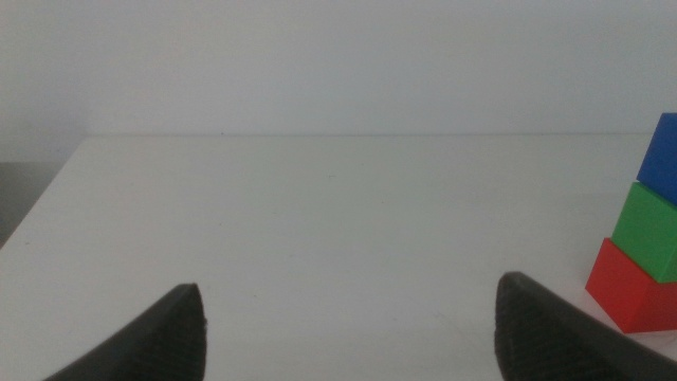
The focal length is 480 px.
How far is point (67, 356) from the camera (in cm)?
30.1
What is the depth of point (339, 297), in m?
0.36
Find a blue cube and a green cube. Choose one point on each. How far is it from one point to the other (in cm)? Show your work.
Blue cube: pixel (657, 176), depth: about 30.2 cm
Green cube: pixel (645, 232), depth: about 30.7 cm
Gap across the image: about 3.6 cm
Depth gap = 30.7 - 30.2 = 0.5 cm
Straight-line distance = sqrt(gap across the image^2 + depth gap^2) = sqrt(3.6^2 + 0.5^2) = 3.6 cm
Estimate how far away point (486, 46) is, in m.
0.60
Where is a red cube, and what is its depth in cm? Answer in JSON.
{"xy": [638, 301], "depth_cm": 31.2}
